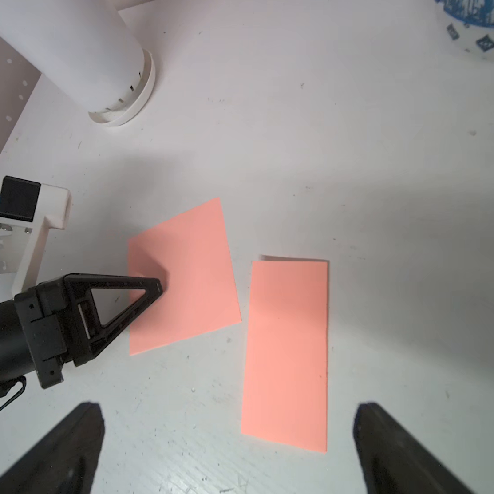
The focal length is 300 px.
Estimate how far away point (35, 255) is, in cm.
23.7
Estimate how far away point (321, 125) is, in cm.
27.0
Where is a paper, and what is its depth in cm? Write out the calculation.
Location: (285, 395)
Edges: (246, 355), (326, 356)
Size in pixels = √((326 - 246)² + (356 - 355)²) = 80 px
Physical size ≈ 6.0 cm
Depth = focal length × physical size / size in pixels = 300 × 6.0 / 80 = 22.5 cm
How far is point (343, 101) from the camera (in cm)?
26.8
